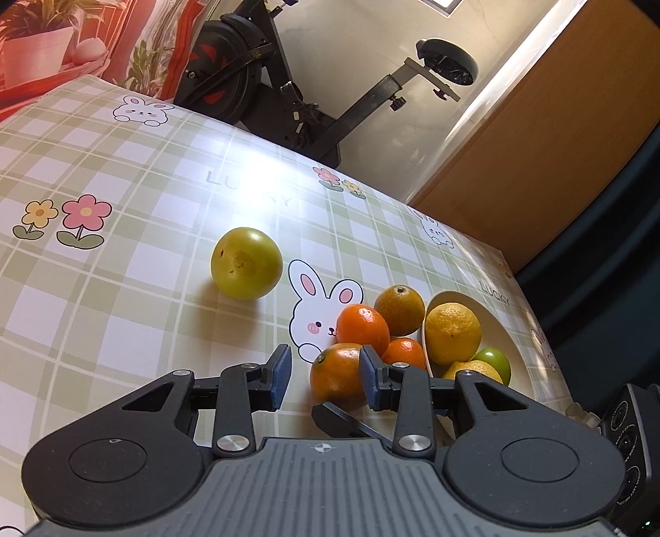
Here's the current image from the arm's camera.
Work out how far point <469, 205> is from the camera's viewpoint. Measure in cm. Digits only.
61.8
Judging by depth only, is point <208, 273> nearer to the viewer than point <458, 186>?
yes
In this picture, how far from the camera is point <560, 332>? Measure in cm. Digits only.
52.2
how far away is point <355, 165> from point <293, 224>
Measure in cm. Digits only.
111.8
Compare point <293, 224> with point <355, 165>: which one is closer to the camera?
point <293, 224>
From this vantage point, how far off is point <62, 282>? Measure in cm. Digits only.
13.5
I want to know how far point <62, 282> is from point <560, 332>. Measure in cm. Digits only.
78.1
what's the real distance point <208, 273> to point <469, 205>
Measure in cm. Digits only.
59.7
